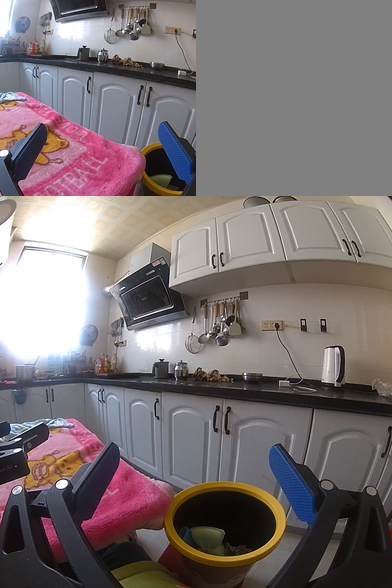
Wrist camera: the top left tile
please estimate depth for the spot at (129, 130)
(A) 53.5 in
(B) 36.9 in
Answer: (B)
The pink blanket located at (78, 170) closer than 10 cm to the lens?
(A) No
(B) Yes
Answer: (A)
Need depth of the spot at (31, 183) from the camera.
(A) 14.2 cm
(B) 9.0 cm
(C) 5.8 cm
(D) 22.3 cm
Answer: (D)
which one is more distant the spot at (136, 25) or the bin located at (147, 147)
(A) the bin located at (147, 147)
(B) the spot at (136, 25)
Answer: (B)
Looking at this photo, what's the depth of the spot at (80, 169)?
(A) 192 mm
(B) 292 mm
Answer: (B)
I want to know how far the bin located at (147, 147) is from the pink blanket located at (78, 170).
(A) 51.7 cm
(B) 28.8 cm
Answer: (B)
